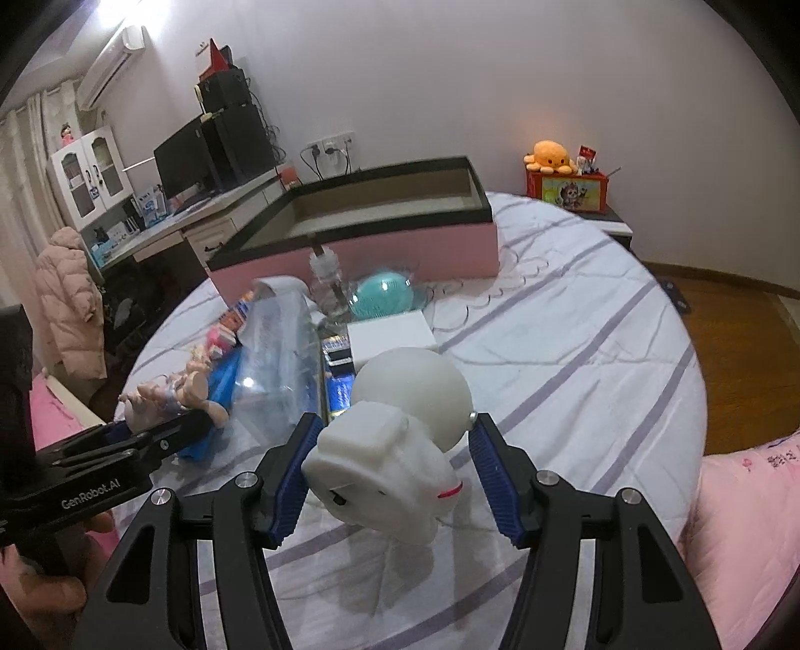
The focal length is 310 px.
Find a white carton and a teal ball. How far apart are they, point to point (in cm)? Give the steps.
White carton: at (389, 335), depth ≈ 18.3 cm
Teal ball: at (382, 294), depth ≈ 21.2 cm
Difference across the image ≈ 3.0 cm
Depth difference = 21.2 − 18.3 = 2.9 cm
Total distance = √(difference across the image² + depth difference²) = √(3.0² + 2.9²) = 4.2 cm
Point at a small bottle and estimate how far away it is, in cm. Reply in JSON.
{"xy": [324, 280], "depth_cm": 22.7}
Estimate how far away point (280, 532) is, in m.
0.06
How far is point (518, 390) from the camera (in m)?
0.16
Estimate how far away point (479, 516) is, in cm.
11.4
